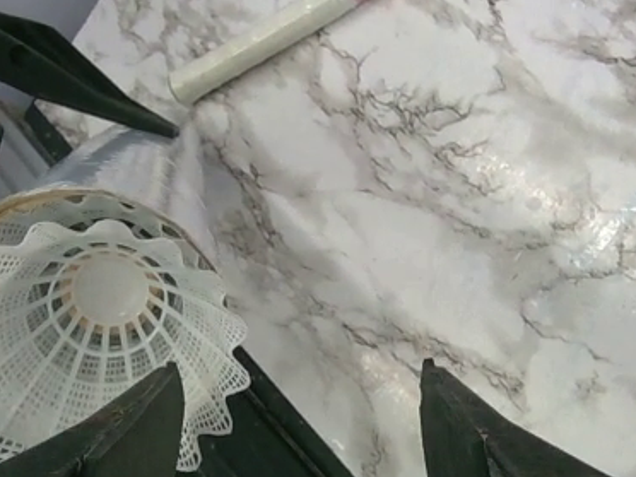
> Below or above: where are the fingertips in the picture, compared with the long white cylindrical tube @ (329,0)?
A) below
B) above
A
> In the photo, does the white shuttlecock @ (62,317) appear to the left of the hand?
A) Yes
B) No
A
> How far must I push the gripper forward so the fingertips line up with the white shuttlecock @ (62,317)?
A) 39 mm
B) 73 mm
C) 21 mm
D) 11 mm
A
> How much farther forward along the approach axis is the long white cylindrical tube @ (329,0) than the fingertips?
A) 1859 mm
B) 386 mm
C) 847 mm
B
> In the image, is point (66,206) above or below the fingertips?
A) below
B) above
B
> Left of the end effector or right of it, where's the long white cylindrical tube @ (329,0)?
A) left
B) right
B
